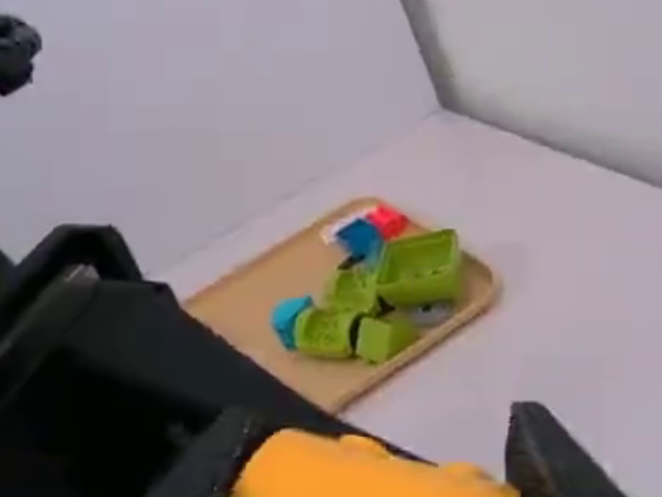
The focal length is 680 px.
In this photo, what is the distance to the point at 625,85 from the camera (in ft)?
1.878

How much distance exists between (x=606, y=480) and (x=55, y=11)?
29.98 inches

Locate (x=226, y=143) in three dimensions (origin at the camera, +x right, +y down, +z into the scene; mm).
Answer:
(-125, -127, 817)

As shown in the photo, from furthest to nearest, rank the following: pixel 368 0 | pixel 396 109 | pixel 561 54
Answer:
pixel 396 109, pixel 368 0, pixel 561 54

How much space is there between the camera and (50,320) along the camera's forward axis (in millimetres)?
132

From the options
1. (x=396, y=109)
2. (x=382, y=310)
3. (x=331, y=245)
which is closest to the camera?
(x=382, y=310)

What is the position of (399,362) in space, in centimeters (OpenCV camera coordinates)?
(5.2, 8.4, 51.1)

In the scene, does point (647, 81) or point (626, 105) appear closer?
point (647, 81)

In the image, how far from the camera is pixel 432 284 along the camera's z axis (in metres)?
0.524

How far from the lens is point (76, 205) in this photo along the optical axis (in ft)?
2.573

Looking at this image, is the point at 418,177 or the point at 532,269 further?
the point at 418,177

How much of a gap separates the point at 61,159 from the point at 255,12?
0.272m

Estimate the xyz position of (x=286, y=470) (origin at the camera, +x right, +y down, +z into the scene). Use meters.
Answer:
(-0.005, 0.026, 0.081)

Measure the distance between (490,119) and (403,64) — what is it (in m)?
0.134

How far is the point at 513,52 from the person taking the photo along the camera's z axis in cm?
71.1

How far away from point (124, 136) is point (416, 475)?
2.469 feet

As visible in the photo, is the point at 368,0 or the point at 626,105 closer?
the point at 626,105

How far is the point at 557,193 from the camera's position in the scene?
62.3 cm

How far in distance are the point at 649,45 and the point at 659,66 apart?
0.062 ft

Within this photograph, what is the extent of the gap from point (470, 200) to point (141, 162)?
1.247 feet

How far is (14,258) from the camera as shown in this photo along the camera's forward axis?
0.780m

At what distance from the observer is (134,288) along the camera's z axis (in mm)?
135

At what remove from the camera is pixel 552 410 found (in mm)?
426
